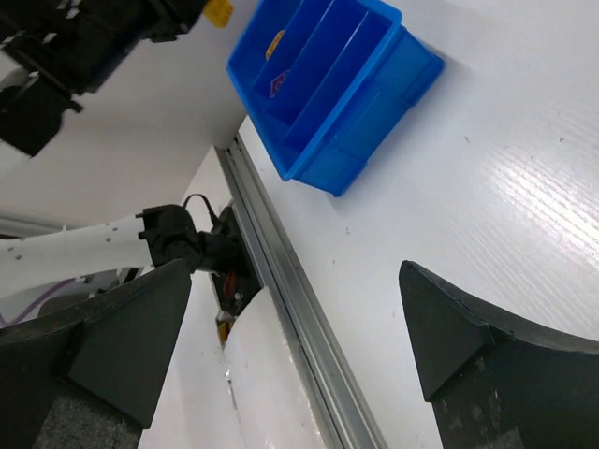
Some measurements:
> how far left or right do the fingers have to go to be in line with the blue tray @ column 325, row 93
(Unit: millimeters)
Maybe 25 mm to the right.
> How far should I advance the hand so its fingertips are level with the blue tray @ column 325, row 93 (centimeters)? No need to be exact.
It's 32 cm.
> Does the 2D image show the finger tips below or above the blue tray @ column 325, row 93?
In the 2D image, the finger tips are below the blue tray @ column 325, row 93.
